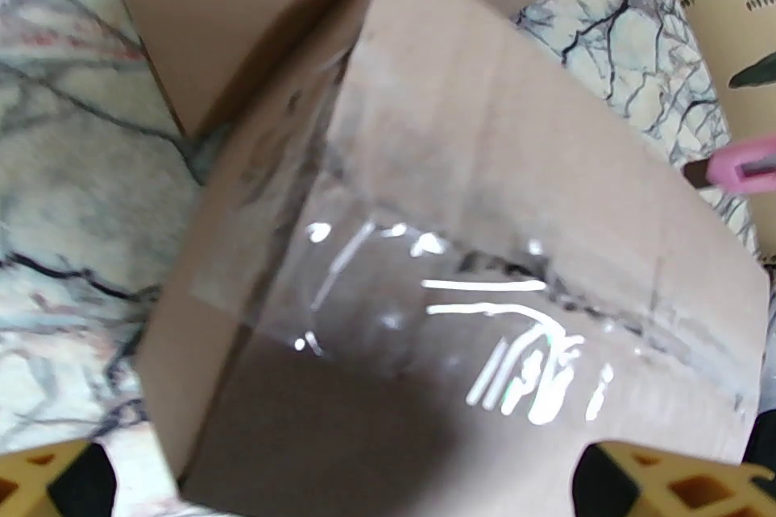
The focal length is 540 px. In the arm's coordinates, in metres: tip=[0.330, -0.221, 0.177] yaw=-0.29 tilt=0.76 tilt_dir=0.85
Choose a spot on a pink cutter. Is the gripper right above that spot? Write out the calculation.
Pink cutter: at (756, 173)
Spot straight below the gripper: (304, 453)
Gap right in the image ≈ 0.192 m
Gap up in the image ≈ 0.077 m
Image right, in the arm's axes = (cos(yaw), sin(yaw)) = (cos(-0.29), sin(-0.29)) = (0.958, -0.286)
Image up, in the arm's axes = (-sin(yaw), cos(yaw)) = (0.286, 0.958)
Move = gap right × image right + gap up × image up = 0.192 × (0.958, -0.286) + 0.077 × (0.286, 0.958) = (0.206, 0.019) m
Goal = tip + move = (0.330, -0.221) + (0.206, 0.019) = (0.536, -0.202) m
Length of the move = √(0.206² + 0.019²) = 0.207 m
Lined up (within 0.02 m)? 0.207 ≥ 0.02, so no
